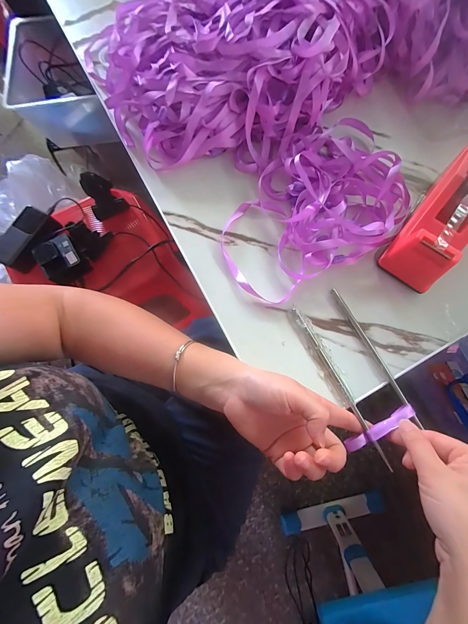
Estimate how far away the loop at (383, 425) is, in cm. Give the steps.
Edge pixels: (346, 449), (413, 409)
Physical size ≈ 7.7 cm
Size in the image = √((413 - 346)² + (449 - 409)²) = 78 px
Focal length ≈ 270 px
Depth = focal length × physical size / size in the image = 270 × 7.7 / 78 = 26.7 cm
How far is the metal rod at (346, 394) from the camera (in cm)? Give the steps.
Edge pixels: (293, 308), (392, 469)
Physical size ≈ 19.5 cm
Size in the image = √((392 - 293)² + (469 - 308)²) = 189 px
Depth = focal length × physical size / size in the image = 270 × 19.5 / 189 = 27.9 cm
